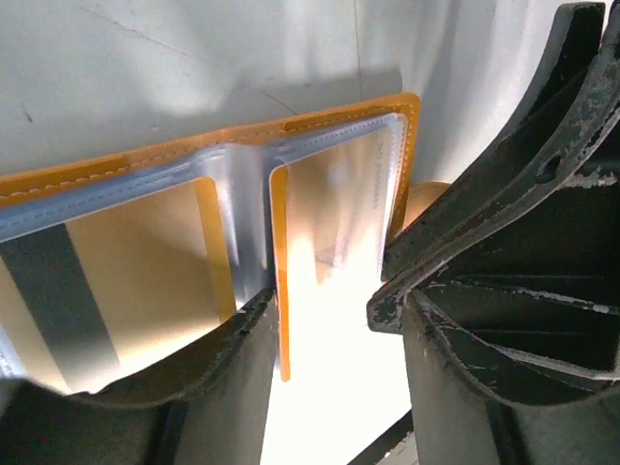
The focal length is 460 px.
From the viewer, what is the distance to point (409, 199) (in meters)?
0.189

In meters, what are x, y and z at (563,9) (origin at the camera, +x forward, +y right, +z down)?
(0.147, 0.085, -0.074)

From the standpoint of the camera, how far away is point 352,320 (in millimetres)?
201

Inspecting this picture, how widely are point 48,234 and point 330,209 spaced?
0.276ft

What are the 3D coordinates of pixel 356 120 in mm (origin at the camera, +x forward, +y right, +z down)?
(150, 15, -36)

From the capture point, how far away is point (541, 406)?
43 millimetres

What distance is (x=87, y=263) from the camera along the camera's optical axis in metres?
0.111

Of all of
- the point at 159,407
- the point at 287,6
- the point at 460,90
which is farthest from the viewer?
the point at 460,90

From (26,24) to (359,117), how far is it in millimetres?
92

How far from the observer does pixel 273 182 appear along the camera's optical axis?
0.134 metres

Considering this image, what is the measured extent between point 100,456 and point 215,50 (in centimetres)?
9.6

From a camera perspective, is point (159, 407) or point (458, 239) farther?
point (458, 239)

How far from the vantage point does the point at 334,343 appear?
200 mm

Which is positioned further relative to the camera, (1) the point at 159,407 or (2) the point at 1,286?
(2) the point at 1,286

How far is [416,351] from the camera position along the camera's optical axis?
0.394ft

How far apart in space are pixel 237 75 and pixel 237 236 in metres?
0.045

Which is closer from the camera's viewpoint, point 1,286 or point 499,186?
point 1,286

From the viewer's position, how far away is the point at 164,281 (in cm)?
12.5

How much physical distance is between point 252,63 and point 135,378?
8.3 centimetres

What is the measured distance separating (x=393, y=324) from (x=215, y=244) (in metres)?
0.068

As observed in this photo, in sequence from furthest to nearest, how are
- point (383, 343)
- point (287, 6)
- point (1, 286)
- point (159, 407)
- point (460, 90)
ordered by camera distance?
1. point (383, 343)
2. point (460, 90)
3. point (287, 6)
4. point (1, 286)
5. point (159, 407)

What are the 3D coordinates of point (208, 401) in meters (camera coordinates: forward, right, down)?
(0.073, -0.016, 0.026)

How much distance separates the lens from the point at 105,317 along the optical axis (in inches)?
4.67
